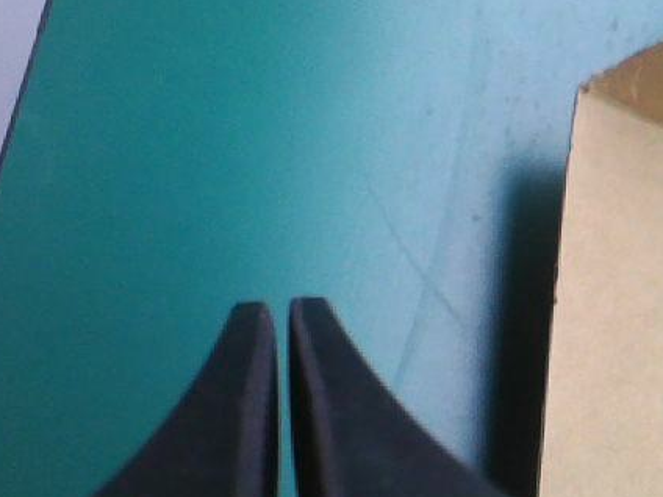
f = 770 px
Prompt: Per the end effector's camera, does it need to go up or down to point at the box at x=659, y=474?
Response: down

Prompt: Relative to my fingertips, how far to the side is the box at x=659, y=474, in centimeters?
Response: right: 14.7

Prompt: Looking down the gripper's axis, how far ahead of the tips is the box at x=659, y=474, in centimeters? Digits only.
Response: 13.3

